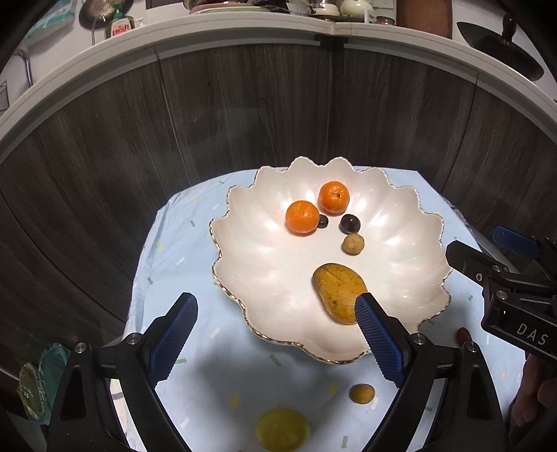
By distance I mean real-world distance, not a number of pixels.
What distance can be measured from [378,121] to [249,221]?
436mm

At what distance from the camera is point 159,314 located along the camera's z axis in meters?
0.220

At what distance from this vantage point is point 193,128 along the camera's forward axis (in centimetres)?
36.2

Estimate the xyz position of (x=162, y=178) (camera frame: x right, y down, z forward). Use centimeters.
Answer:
(-23.4, -11.9, 38.3)

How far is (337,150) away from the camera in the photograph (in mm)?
618

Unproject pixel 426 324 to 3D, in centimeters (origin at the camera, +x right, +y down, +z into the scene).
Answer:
(18.3, 10.8, 19.8)

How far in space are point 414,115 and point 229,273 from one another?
49.9 centimetres

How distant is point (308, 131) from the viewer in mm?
558

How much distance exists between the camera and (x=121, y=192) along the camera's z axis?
1.106 feet

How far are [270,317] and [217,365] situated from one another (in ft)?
0.261

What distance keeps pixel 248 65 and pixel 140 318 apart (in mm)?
482

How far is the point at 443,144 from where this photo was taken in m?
0.332

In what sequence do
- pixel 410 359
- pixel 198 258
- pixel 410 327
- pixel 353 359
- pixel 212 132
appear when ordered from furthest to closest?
1. pixel 212 132
2. pixel 198 258
3. pixel 410 327
4. pixel 353 359
5. pixel 410 359

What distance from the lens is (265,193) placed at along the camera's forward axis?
295mm

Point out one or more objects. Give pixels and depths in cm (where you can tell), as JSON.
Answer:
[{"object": "yellow fruit", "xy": [282, 429]}, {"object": "dark grape", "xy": [349, 223], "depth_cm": 27.6}, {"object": "pale blue patterned cloth", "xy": [167, 278], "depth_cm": 25.3}, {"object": "small tan fruit", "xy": [352, 243], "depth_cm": 25.5}, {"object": "white scalloped bowl", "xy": [265, 264], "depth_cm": 26.0}, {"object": "yellow mango", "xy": [339, 290], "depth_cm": 20.0}]

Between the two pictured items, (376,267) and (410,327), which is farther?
(376,267)

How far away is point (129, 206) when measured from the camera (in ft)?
1.200
